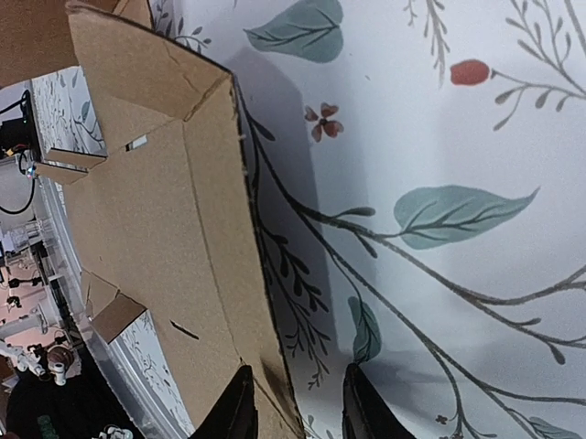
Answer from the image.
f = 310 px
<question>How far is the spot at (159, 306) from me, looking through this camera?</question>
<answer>176 mm</answer>
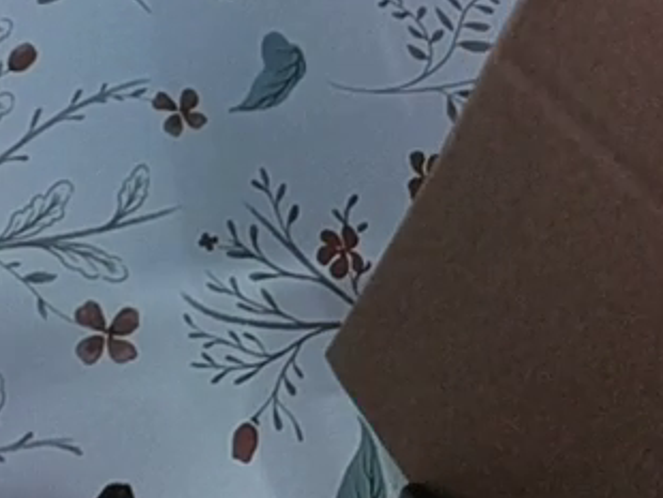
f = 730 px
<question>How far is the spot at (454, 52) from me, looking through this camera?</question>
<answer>209 mm</answer>
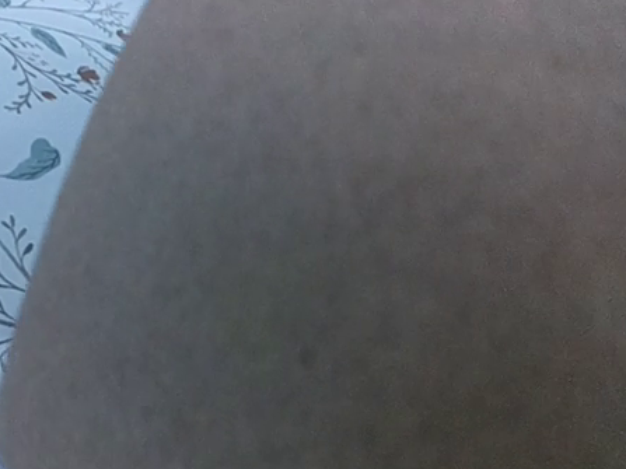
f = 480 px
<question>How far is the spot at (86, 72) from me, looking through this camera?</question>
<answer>191 mm</answer>
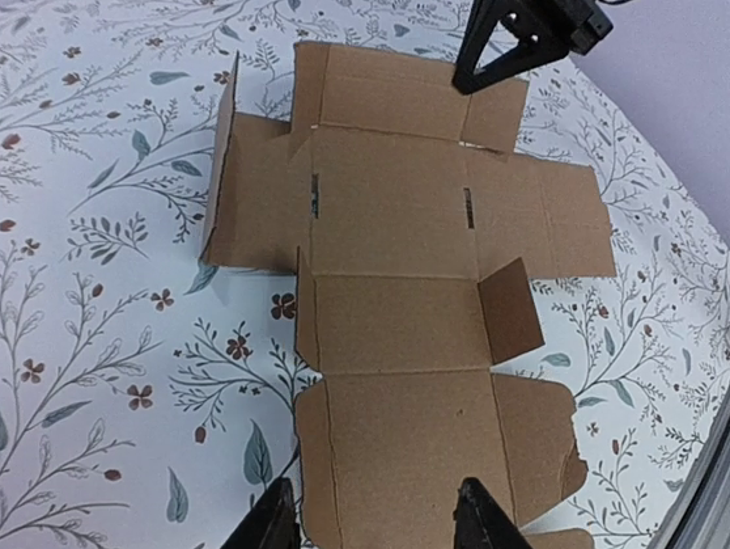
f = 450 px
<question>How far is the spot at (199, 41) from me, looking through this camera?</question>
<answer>335 mm</answer>
